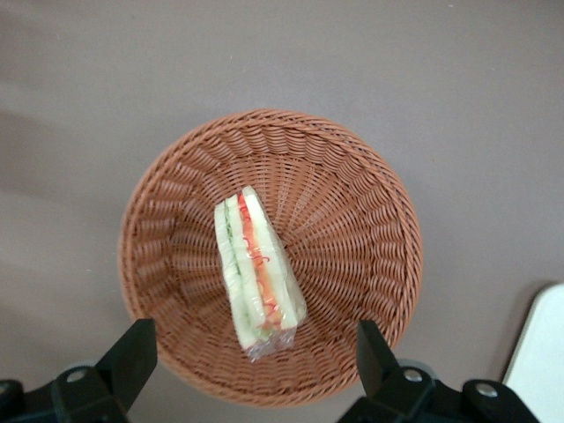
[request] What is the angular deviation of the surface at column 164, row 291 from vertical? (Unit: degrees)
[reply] around 32°
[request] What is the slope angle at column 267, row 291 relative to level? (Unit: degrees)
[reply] around 35°
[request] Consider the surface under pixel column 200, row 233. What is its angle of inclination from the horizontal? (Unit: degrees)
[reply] around 7°
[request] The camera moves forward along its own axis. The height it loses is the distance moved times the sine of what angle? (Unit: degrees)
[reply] around 85°
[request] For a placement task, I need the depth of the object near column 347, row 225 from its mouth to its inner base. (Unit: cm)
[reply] around 4.4 centimetres
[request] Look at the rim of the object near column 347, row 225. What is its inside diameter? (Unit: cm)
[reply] around 27.5 centimetres
